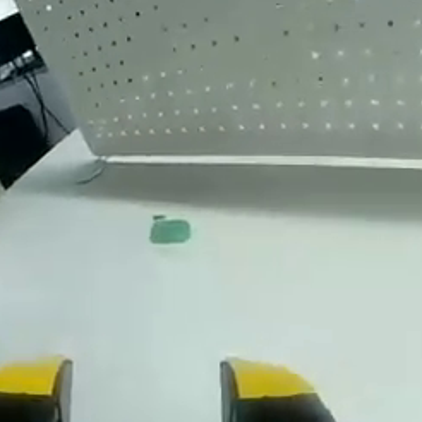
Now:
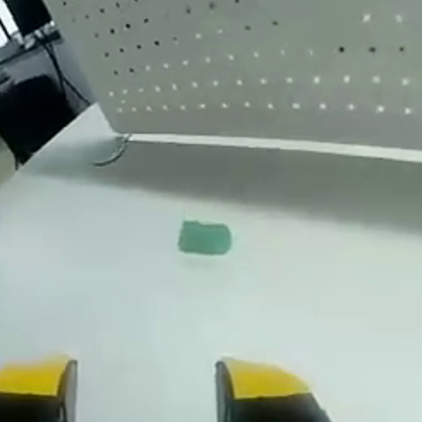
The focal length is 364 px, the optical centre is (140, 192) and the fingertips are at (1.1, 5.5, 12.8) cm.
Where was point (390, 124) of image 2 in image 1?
[338, 137]
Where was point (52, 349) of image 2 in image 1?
[47, 349]
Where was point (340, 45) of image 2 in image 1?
[295, 77]
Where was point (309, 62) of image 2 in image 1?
[270, 91]
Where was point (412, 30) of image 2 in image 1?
[352, 60]
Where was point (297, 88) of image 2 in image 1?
[258, 112]
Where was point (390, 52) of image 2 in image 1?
[335, 80]
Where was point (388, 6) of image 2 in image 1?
[332, 42]
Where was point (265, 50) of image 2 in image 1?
[227, 81]
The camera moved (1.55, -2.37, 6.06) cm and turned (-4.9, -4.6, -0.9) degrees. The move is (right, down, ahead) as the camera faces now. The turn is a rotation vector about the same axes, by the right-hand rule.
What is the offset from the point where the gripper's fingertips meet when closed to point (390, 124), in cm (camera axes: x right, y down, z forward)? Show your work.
Match in image 1: (338, 137)
Lens distortion: too large to triangulate
Depth ~ 24.7 cm
Right of the camera ~ 20.7 cm
Down from the camera ~ -5.7 cm
Offset = (right, down, depth) - fingertips = (20.7, -5.7, 24.7) - (1.1, 5.5, 12.8) = (19.6, -11.2, 11.9) cm
Between the fingers? no
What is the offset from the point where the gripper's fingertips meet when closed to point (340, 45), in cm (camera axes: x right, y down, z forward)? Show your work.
Match in image 1: (295, 77)
Lens distortion: too large to triangulate
Depth ~ 23.3 cm
Right of the camera ~ 15.3 cm
Down from the camera ~ -11.3 cm
Offset = (right, down, depth) - fingertips = (15.3, -11.3, 23.3) - (1.1, 5.5, 12.8) = (14.2, -16.8, 10.5) cm
Between the fingers? no
